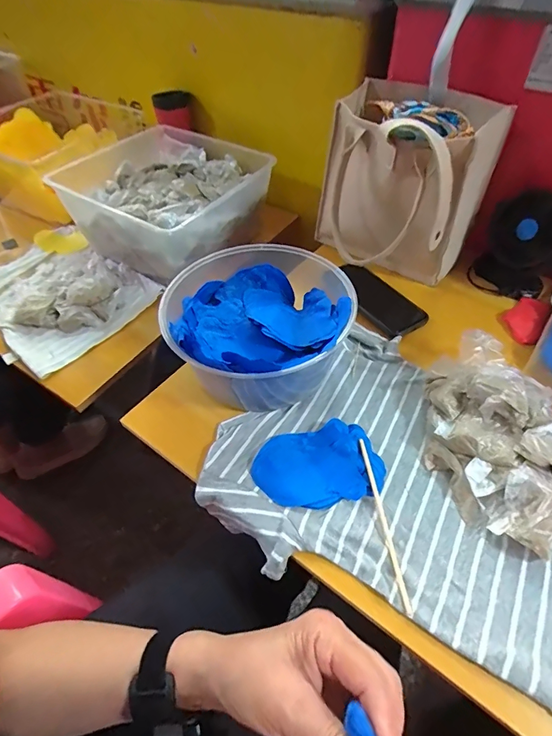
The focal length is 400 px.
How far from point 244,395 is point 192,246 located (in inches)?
11.64

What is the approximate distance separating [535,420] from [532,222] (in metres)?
0.30

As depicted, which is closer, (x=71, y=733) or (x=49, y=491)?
(x=71, y=733)

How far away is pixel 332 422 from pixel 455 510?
153 mm

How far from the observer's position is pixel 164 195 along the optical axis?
74.0cm

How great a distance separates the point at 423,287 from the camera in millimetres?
648

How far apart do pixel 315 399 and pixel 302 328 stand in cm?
9.3

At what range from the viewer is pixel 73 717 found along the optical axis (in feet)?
0.94

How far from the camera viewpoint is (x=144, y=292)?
70.1cm

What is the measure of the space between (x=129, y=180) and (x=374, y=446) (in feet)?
2.29

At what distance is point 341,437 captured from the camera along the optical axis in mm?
453

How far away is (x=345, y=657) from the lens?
246mm

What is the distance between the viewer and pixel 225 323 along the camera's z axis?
0.52m

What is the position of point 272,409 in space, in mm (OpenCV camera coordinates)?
(-5, 51, 495)

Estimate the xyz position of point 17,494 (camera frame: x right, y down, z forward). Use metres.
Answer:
(-0.645, 0.314, 1.003)

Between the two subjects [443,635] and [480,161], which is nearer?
[443,635]

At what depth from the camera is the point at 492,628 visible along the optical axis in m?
0.35

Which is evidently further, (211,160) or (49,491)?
(49,491)

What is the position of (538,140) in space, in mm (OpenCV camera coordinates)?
(370, -320, 567)

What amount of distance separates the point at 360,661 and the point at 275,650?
54mm

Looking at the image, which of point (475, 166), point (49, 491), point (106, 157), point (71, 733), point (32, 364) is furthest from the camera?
point (49, 491)

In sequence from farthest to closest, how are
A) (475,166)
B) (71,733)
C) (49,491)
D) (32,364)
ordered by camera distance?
1. (49,491)
2. (32,364)
3. (475,166)
4. (71,733)

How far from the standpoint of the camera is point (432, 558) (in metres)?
0.38
